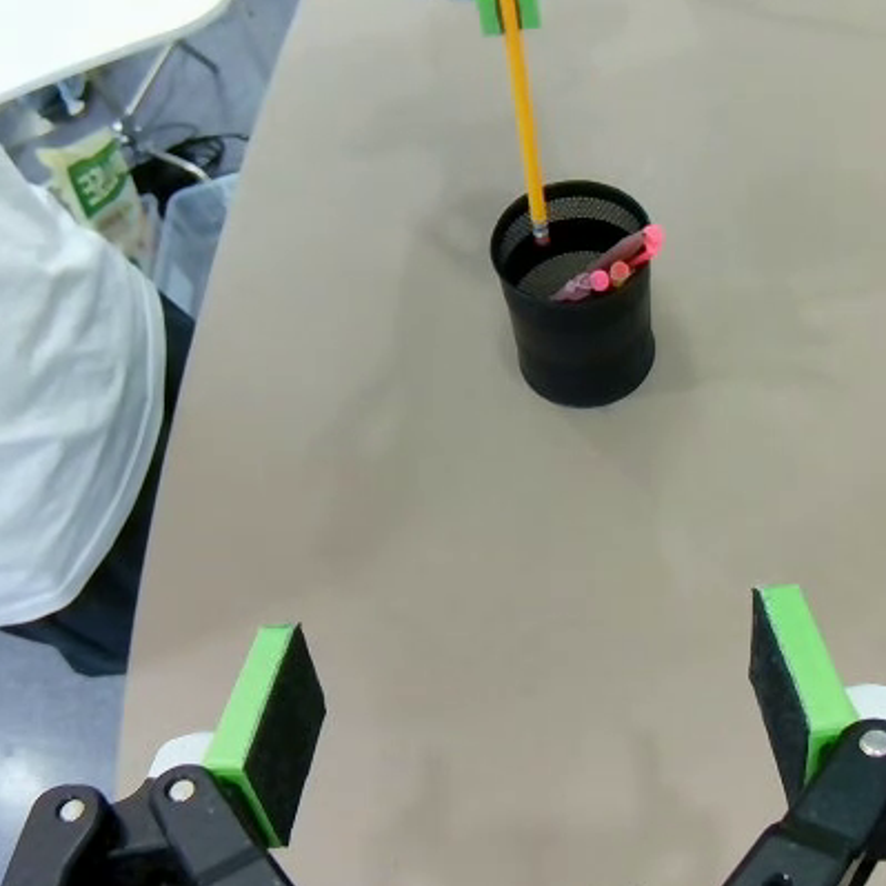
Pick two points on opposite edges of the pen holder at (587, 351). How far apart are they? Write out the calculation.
Real size ≈ 12.3 cm
Edges: (568, 182), (576, 404)
Apparent size = √((576 - 568)² + (404 - 182)²) = 222 px
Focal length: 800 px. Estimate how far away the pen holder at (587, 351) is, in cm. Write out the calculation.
Depth = focal length × real size / apparent size = 800 × 12.3 / 222 = 44.3 cm
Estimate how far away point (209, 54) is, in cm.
254.3
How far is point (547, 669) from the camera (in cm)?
39.0
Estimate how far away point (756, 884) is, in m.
0.071
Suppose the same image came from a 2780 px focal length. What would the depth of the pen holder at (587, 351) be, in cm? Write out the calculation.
Depth = focal length × real size / apparent size = 2780 × 12.3 / 222 = 154.0 cm
